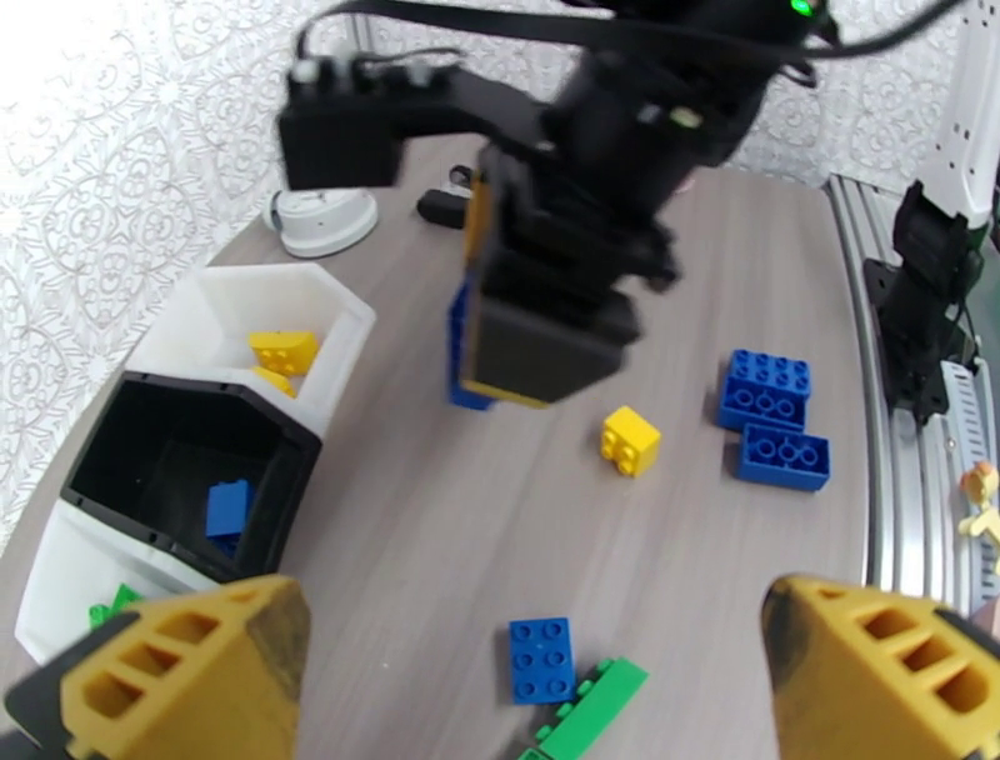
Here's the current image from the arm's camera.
If the hand keeps moving straight where it points, how far until the fingertips are level with the yellow brick near <630, 441>?
Options: 4.1 inches | 7.7 inches | 14.5 inches
Answer: 7.7 inches
Report the depth value at the square blue brick near <230, 500>.
Options: 11.4 inches | 5.5 inches
Answer: 11.4 inches
Report fingertip-to-long green brick near <605, 695> range.
Options: 29.3 inches | 6.8 inches | 14.1 inches
Answer: 6.8 inches
does the gripper need to shift right to line up with the yellow brick near <630, 441>
Options: No | Yes
Answer: Yes
